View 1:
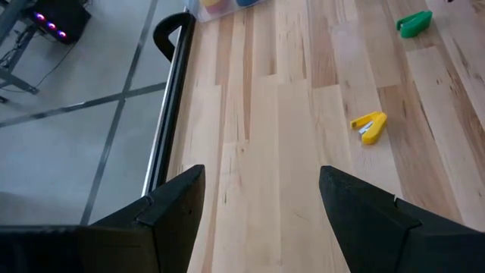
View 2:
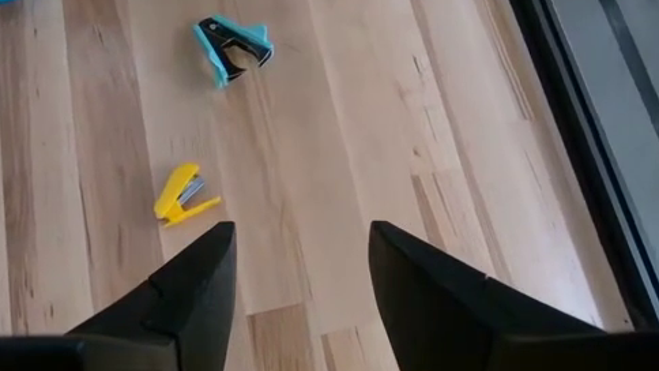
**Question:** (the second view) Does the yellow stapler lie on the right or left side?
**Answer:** Left.

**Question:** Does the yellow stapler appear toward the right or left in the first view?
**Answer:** Right.

